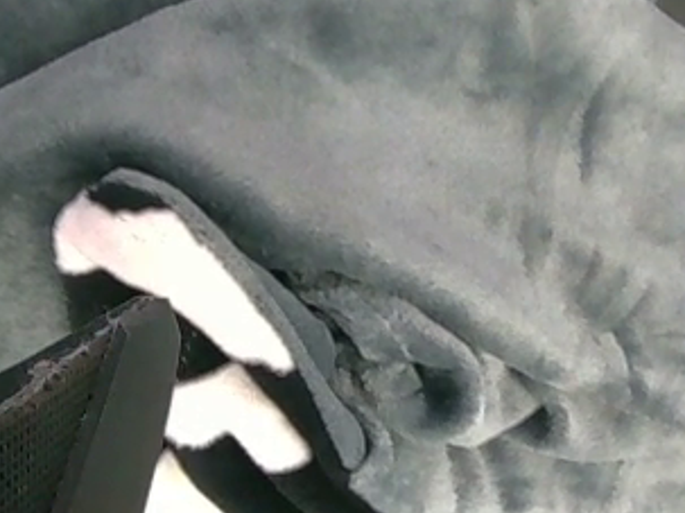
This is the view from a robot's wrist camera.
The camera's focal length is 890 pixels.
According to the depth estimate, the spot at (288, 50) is 26.3cm from the camera.
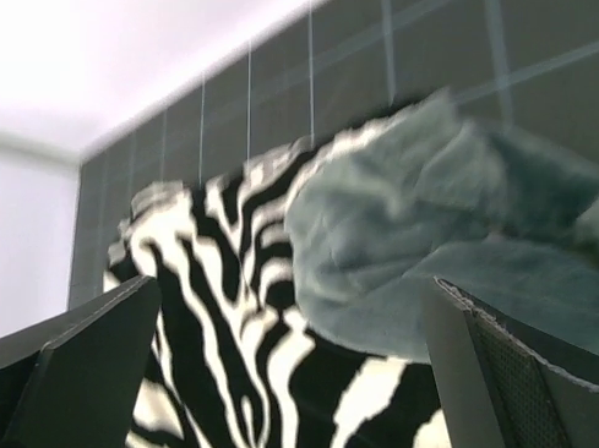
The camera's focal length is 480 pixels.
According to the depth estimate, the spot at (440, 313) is 12.9cm from the camera.
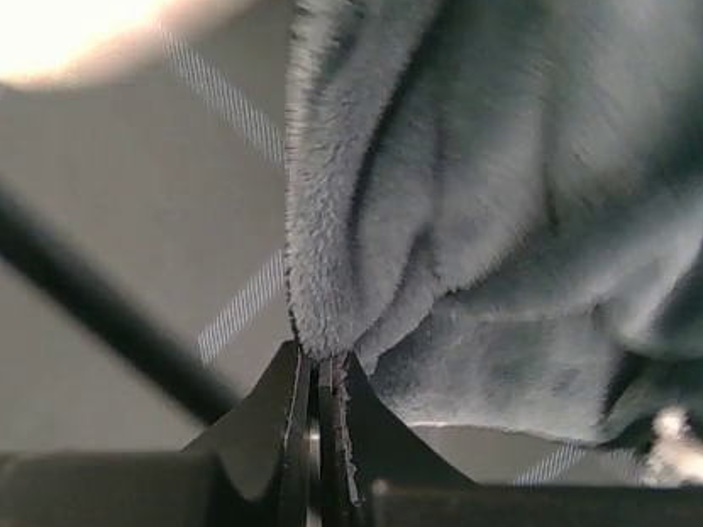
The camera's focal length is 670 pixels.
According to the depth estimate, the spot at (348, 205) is 14.6cm from the camera.
